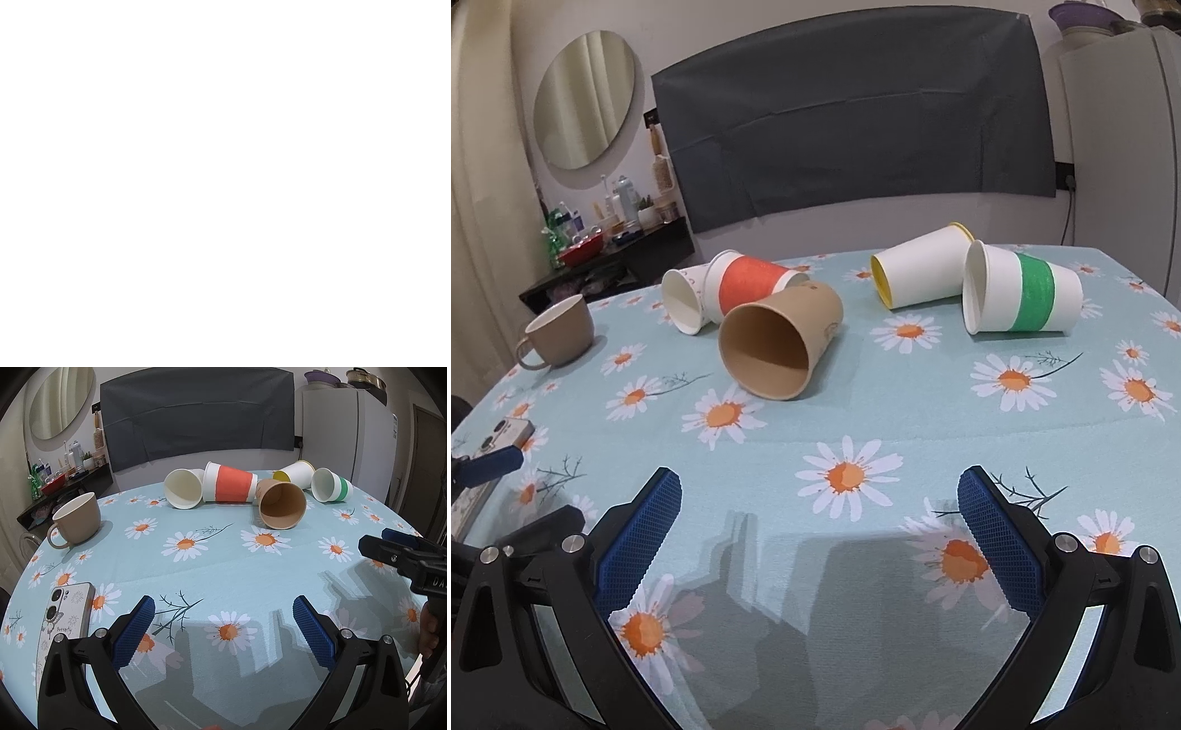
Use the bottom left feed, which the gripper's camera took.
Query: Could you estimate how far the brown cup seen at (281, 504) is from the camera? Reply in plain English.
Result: About 26.7cm.
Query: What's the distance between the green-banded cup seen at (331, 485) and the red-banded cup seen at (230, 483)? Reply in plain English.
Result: That's roughly 21.0cm.
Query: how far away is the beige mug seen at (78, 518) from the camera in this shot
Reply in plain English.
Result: I'd estimate 20.7cm.
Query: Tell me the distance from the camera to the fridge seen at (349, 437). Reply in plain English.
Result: The camera is 54.8cm from the fridge seen at (349, 437).
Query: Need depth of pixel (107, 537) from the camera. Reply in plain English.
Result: Approximately 24.5cm.
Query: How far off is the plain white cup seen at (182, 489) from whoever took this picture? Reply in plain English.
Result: Roughly 28.4cm.
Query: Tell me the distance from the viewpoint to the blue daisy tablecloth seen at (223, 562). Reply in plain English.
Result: Roughly 19.2cm from the viewpoint.
